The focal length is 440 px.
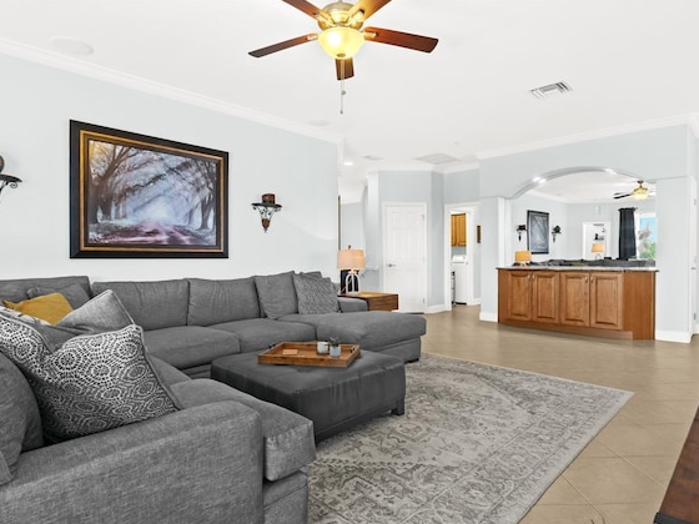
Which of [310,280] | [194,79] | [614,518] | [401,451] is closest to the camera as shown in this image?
[614,518]

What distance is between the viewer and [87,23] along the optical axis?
3.06 meters

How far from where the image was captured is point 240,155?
188 inches

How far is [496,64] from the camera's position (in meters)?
3.72

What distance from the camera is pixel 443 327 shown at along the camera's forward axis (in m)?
6.44

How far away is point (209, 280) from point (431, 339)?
283cm

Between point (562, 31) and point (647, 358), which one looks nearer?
point (562, 31)

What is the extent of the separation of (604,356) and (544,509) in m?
3.26

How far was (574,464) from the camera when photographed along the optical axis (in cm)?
225

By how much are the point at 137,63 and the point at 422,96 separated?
264 centimetres

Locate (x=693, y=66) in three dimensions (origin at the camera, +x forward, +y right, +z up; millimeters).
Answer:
(3775, 3009, 1709)

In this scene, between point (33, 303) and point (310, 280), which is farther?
point (310, 280)

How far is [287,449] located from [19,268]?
300 cm

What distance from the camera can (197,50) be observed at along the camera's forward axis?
345 centimetres

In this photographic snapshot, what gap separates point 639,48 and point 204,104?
3.92 metres

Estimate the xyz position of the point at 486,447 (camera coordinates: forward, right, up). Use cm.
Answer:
(243, 77, -104)

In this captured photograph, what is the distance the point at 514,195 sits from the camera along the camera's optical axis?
671cm

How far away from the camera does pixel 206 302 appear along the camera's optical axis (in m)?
3.98

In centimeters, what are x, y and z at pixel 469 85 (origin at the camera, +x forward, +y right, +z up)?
(418, 116, 170)

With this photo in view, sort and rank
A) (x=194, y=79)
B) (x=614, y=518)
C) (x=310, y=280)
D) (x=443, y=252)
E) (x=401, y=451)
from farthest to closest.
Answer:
(x=443, y=252), (x=310, y=280), (x=194, y=79), (x=401, y=451), (x=614, y=518)

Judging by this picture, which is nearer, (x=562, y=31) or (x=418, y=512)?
(x=418, y=512)

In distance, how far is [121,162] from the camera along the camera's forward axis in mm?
3852

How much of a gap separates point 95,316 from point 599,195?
12.3 metres
